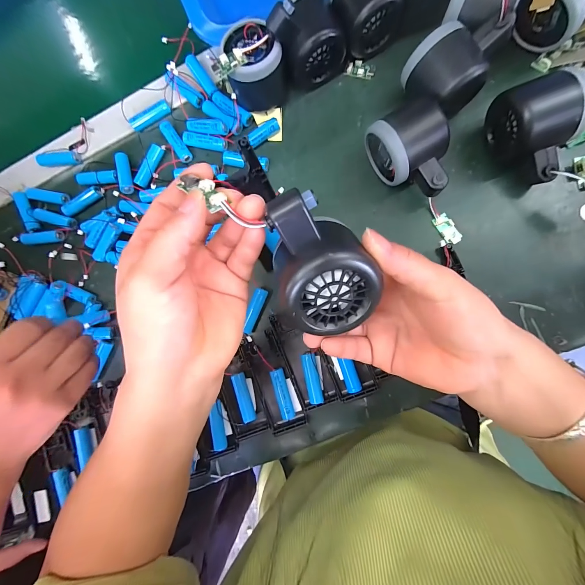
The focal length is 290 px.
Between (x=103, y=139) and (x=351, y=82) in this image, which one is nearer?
(x=351, y=82)

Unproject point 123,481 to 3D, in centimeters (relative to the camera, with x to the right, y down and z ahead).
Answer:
(-10.6, 11.8, 17.9)

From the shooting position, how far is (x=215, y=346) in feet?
0.532

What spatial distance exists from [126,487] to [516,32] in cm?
50.0

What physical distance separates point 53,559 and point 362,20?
0.490m

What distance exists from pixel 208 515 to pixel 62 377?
0.577 meters

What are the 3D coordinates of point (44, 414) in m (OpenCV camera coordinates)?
(-0.179, 0.089, 0.207)

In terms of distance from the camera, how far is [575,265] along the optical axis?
26.3 cm

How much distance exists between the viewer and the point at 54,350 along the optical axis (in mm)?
219

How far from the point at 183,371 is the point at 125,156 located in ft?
0.997

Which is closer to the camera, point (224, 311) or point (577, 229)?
point (224, 311)

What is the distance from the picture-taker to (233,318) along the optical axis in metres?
0.174

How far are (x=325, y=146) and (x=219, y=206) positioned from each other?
0.657ft

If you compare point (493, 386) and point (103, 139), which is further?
point (103, 139)

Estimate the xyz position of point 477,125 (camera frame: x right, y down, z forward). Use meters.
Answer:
(0.180, -0.163, 0.279)

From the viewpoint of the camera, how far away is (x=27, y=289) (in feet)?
1.079

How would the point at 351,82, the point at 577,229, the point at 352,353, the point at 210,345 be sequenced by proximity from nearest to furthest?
the point at 210,345 < the point at 352,353 < the point at 577,229 < the point at 351,82

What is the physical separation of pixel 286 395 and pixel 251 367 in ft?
0.154

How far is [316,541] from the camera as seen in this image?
6.68 inches

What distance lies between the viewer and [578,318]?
0.857ft

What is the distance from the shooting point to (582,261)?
261 mm

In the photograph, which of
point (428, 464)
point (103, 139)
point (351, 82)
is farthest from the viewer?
point (103, 139)

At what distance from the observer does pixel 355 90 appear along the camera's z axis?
0.301m
